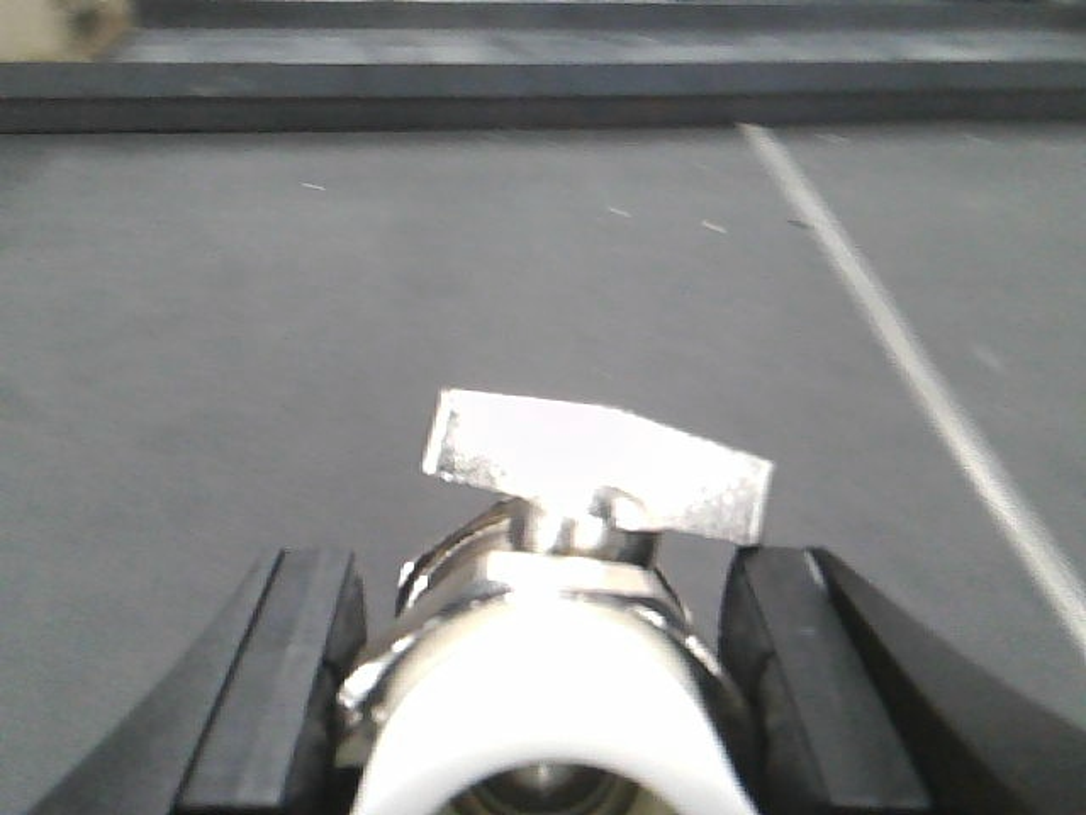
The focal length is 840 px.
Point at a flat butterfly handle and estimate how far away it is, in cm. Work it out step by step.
Pixel: (593, 462)
Opposite edges: (434, 419), (763, 508)
Size in pixels = sqrt((763 - 434)^2 + (508 - 419)^2) = 341 px
Actual size: about 4.5 cm
Distance from the camera = focal length * actual size / size in pixels = 840 * 4.5 / 341 = 11.1 cm
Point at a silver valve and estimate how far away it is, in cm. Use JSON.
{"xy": [552, 680], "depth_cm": 7.9}
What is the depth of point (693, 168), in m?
0.935
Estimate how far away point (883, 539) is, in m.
0.565
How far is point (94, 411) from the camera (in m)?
0.622
